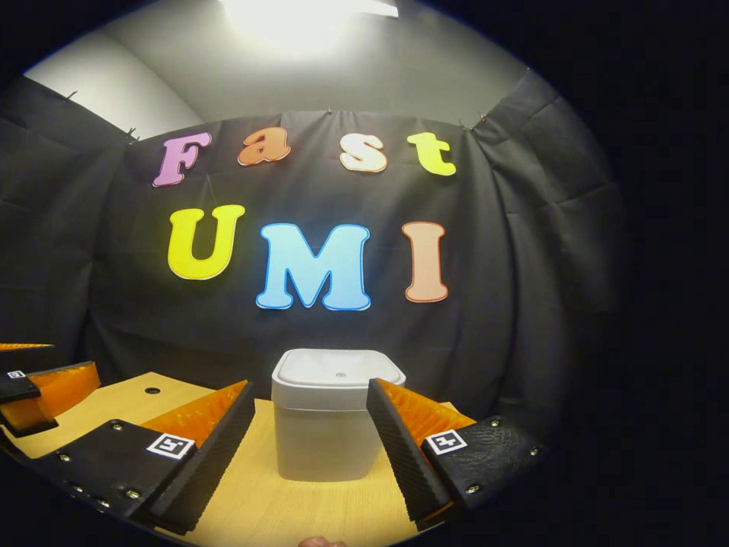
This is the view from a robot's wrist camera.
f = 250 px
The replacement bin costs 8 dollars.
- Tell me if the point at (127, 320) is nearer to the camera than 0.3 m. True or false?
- False
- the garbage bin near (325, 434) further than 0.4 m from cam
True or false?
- False
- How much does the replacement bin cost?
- The replacement bin costs 8 dollars.
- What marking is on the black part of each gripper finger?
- Each has a small square black-and-white marker on it.
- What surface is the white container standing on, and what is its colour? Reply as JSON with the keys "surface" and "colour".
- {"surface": "wooden table", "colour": "light yellowish brown"}
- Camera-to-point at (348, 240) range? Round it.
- It's roughly 0.78 m from the lens.
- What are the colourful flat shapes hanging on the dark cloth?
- Letters of the alphabet
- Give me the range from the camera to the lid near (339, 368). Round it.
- Roughly 0.36 m.
